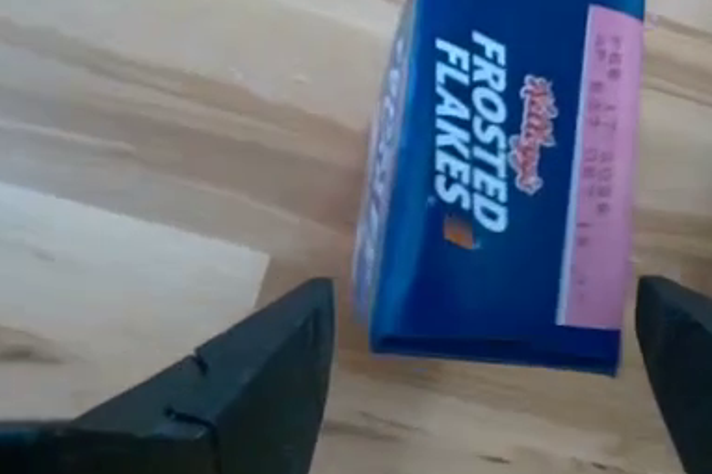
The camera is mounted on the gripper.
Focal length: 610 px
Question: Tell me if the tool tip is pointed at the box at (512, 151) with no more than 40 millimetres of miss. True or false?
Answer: true

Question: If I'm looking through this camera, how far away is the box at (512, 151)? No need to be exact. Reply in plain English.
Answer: 102 millimetres, roughly.

